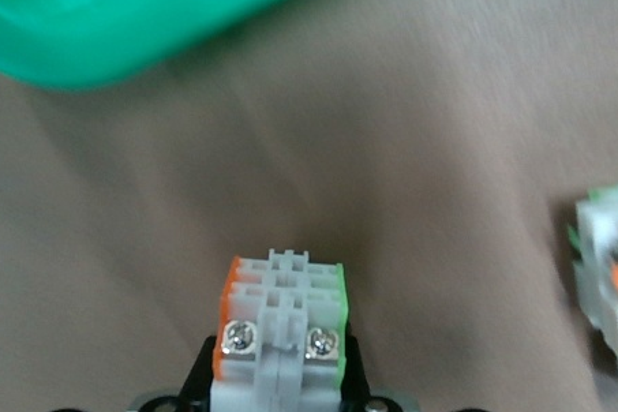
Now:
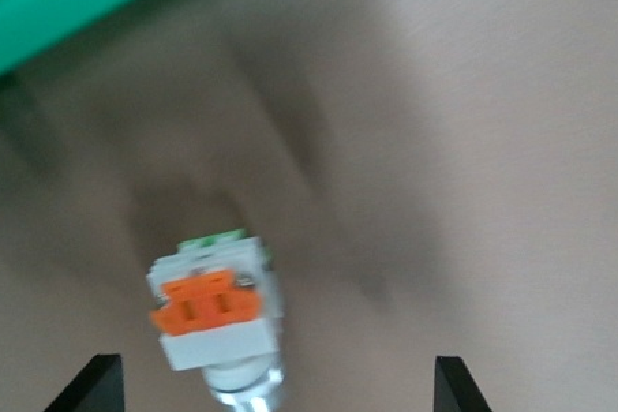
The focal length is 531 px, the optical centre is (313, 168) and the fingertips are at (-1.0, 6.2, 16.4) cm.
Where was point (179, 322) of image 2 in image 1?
out of view
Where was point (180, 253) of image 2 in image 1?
[604, 197]
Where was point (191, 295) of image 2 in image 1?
out of view
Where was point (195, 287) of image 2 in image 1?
out of view
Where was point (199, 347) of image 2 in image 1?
out of view
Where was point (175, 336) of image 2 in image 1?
out of view
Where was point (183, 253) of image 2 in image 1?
[610, 197]
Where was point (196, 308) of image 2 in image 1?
out of view
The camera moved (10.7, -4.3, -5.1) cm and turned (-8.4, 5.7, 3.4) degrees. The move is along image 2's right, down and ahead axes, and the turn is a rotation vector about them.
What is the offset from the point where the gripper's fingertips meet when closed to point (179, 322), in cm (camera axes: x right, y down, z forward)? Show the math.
Match in image 1: out of view, so can't triangulate
Depth by eye ≈ 16.9 cm
Right of the camera = (x - centre x) * depth / focal length = (179 - 313) * 16.9 / 531 = -4.3 cm
Down from the camera = (y - centre y) * depth / focal length = (322 - 168) * 16.9 / 531 = 4.9 cm
From the fingertips = (right, down, depth) - fingertips = (-4.3, 4.9, 16.9) - (-1.0, 6.2, 16.4) = (-3.3, -1.3, 0.5) cm
Would the fingertips close on that exact spot? maybe
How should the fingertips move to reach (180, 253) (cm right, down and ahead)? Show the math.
Match in image 1: (604, 197)
Lens distortion: small
Without the rotation = (604, 197) rotated by (8.4, -5.7, -3.4) degrees = (539, 104)
Disparity in x = 539 - 180 = 359 px
Pixels from centre = 539 - 313 = 226 px
Depth = (focal length * move right - pixels from centre * move ahead) / disparity = (531 * 10.7 - 226 * (-5.1)) / 359 = (5681.7 - (-1152.6)) / 359 = 6834.3 / 359 = 19.0 cm
Right of the camera = (x - centre x) * depth / focal length = (180 - 313) * 19.0 / 531 = -4.8 cm
Down from the camera = (y - centre y) * depth / focal length = (253 - 168) * 19.0 / 531 = 3.0 cm
From the fingertips = (right, down, depth) - fingertips = (-4.8, 3.0, 19.0) - (-1.0, 6.2, 16.4) = (-3.8, -3.2, 2.6) cm
Would the fingertips close on that exact spot? no
